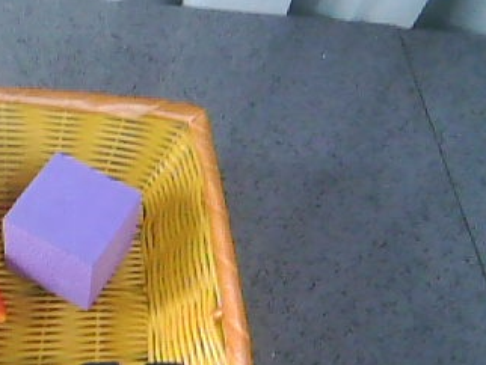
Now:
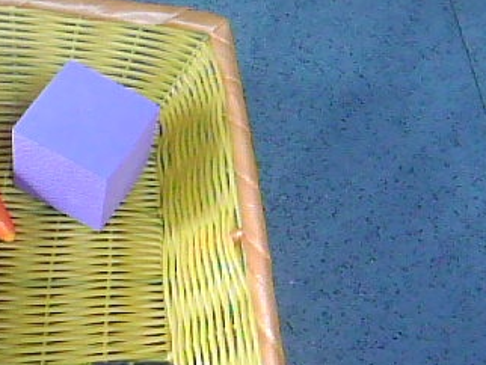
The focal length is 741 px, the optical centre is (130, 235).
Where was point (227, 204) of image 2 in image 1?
[207, 284]
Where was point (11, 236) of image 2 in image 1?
[2, 316]
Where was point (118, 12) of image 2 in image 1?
[102, 106]
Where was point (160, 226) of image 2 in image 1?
[145, 304]
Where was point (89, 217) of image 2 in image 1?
[78, 297]
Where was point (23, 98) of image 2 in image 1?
[13, 184]
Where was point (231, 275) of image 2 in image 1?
[213, 353]
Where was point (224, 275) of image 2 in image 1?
[205, 352]
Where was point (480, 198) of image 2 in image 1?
[451, 270]
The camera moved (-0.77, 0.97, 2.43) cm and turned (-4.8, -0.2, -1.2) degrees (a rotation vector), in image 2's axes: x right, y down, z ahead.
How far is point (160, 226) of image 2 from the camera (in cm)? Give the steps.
Same point in image 1: (145, 304)
Lens distortion: small
With the camera's turn undone = (145, 304) rotated by (4.8, 0.2, 1.2) degrees = (147, 242)
Parallax in y = 242 − 226 = 16 px
Pixels from centre = 242 − 235 = 7 px
Depth = (focal length × move down − pixels from centre × move ahead) ÷ parallax = (741 × 0.97 − 7 × 2.43) ÷ 16 = (718.77 − 17.01) ÷ 16 = 701.76 ÷ 16 = 43.9 cm
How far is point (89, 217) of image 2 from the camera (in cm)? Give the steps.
Same point in image 1: (78, 297)
Lens distortion: small
With the camera's turn undone = (78, 297) rotated by (4.8, 0.2, 1.2) degrees = (80, 234)
Parallax in y = 234 − 217 = 17 px
Pixels from centre = 234 − 235 = -1 px
Depth = (focal length × move down − pixels from centre × move ahead) ÷ parallax = (741 × 0.97 − (-1) × 2.43) ÷ 17 = (718.77 − (-2.43)) ÷ 17 = 721.2 ÷ 17 = 42.4 cm
